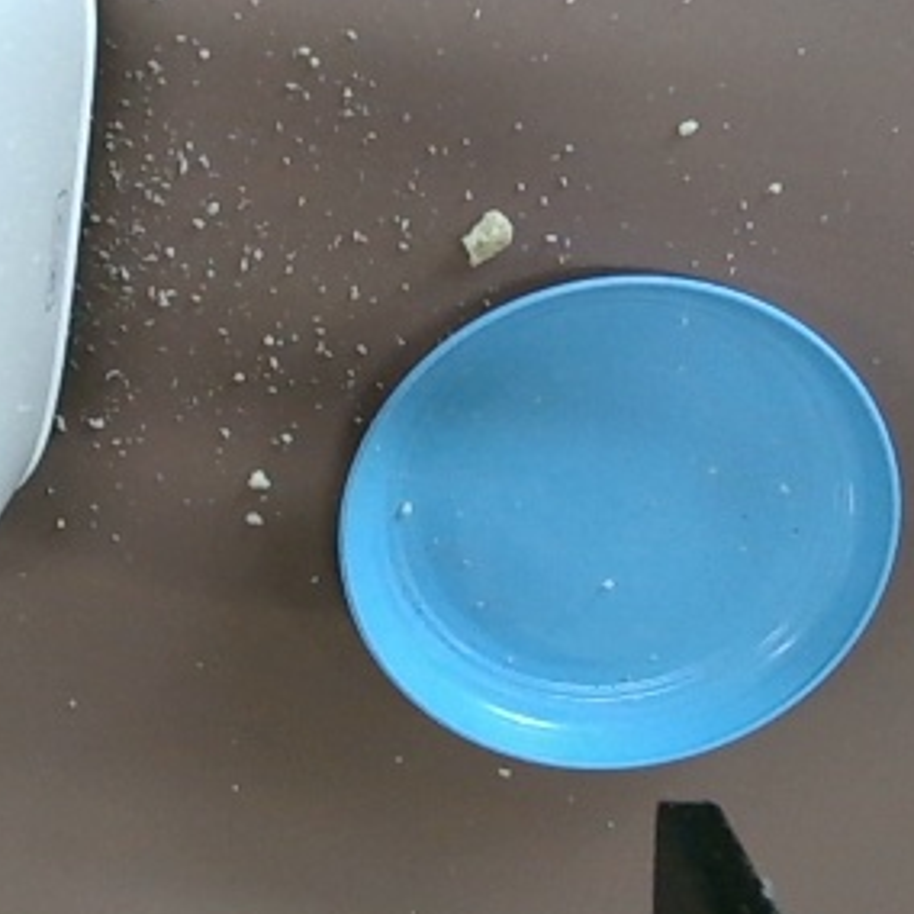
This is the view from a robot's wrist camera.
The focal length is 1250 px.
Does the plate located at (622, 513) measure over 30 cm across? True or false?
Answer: False
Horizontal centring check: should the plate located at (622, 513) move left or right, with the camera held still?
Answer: left
